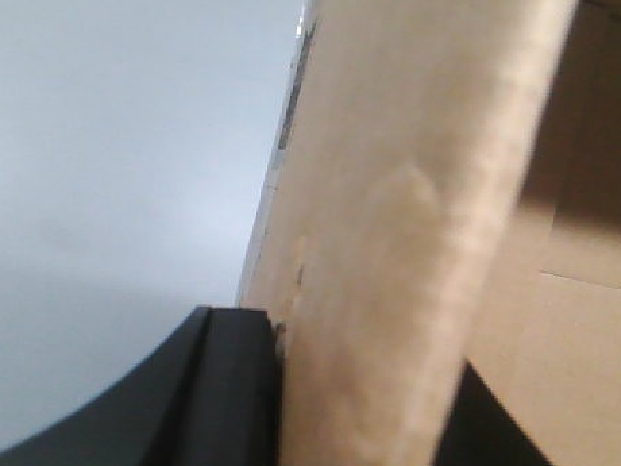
Query: What is the depth value of the point at (x=604, y=156)? I need it in millimeters.
Result: 345
Query: Checking: how far is the point at (x=575, y=316) from my camera right now? I need it in millimeters.
Result: 336
Query: Could you estimate how far the point at (x=486, y=241) is from the camera? I need it in millimeters.
Result: 63
Query: When you look at this photo, can you tell me which of the two, the point at (x=444, y=8) or the point at (x=564, y=362), is positioned farther away from the camera that took it?
Result: point at (x=564, y=362)
Query: Let me know the depth of the point at (x=471, y=80). I need it in millimeters.
Result: 66
